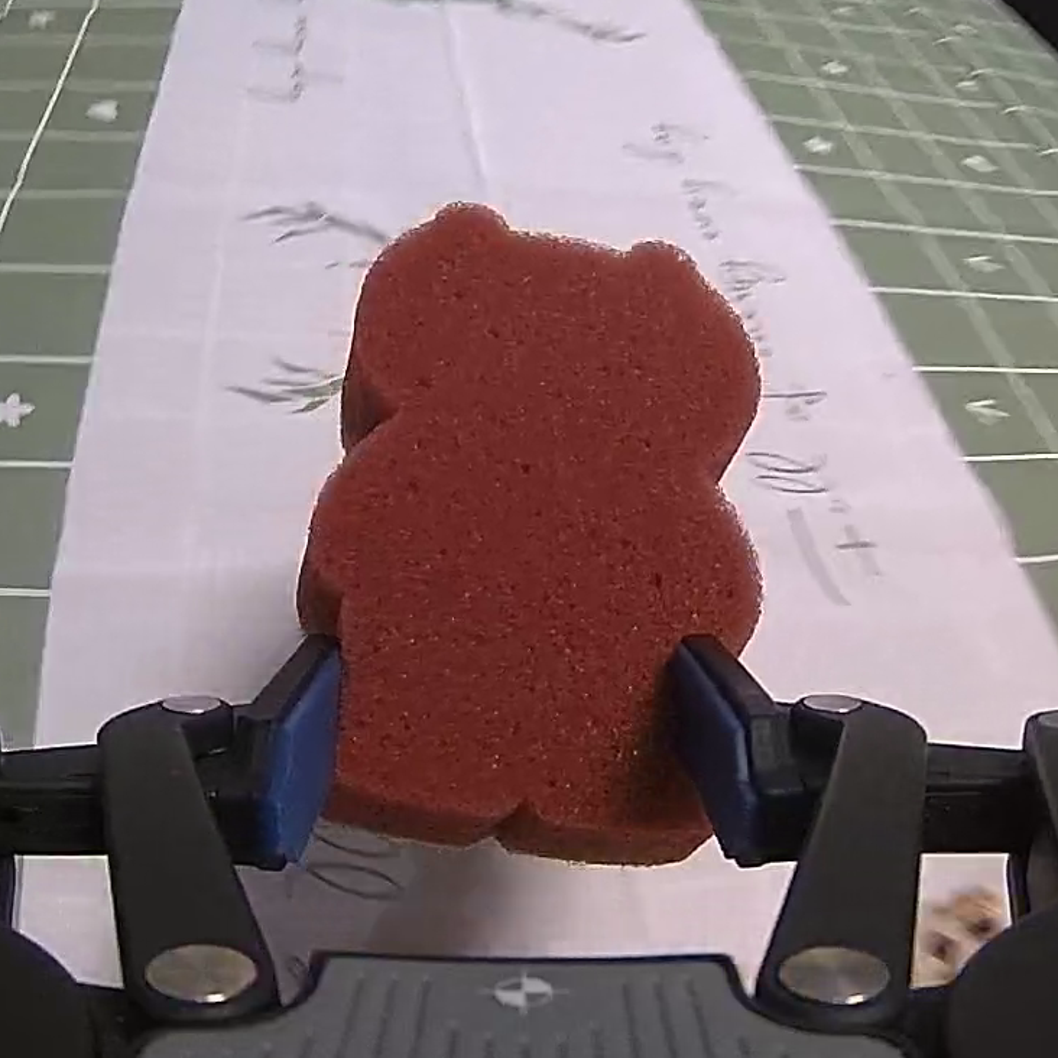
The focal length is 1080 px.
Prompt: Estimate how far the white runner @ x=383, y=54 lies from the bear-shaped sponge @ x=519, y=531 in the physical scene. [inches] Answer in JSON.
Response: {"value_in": 16.1}

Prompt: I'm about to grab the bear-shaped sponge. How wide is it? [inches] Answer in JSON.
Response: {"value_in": 2.6}

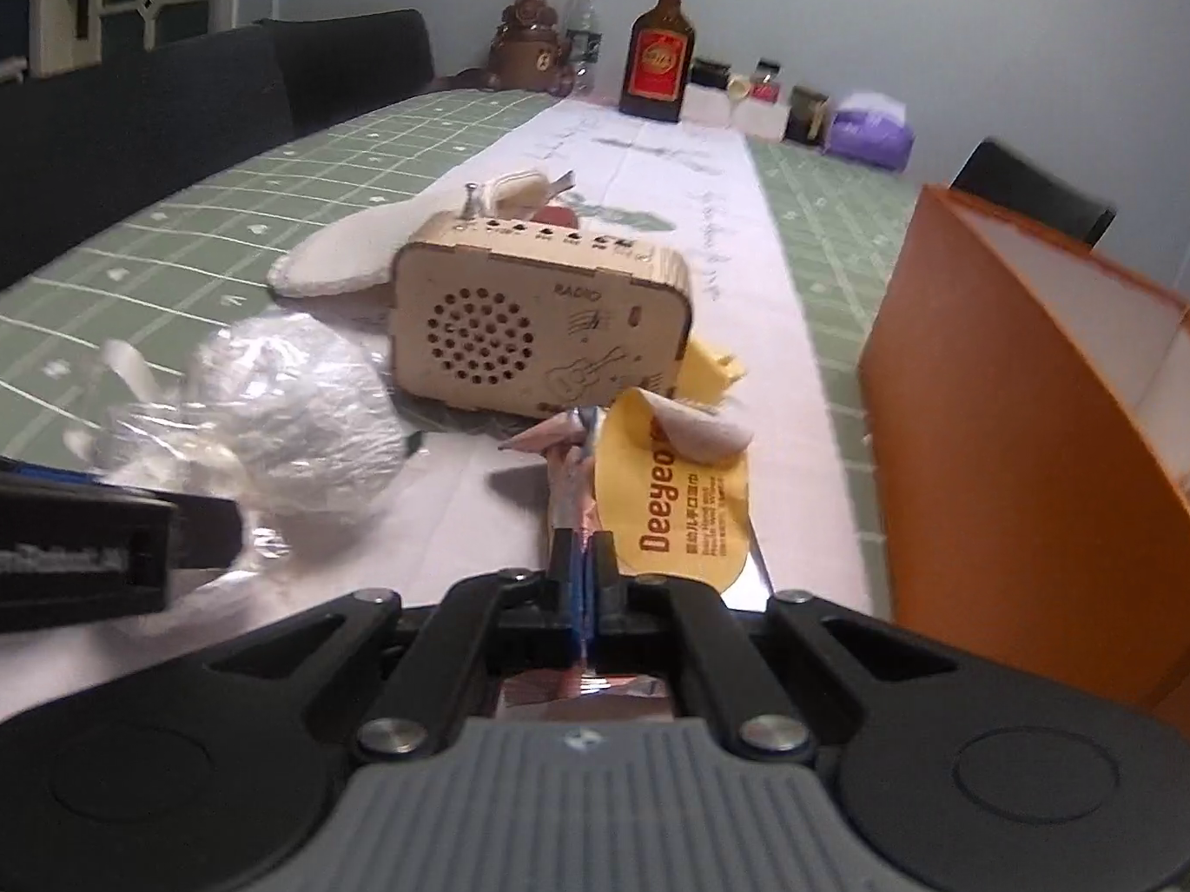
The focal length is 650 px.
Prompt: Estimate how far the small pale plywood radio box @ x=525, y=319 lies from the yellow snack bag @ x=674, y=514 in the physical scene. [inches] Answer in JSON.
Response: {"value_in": 4.5}

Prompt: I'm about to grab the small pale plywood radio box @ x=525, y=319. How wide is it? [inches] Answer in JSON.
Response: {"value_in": 3.0}

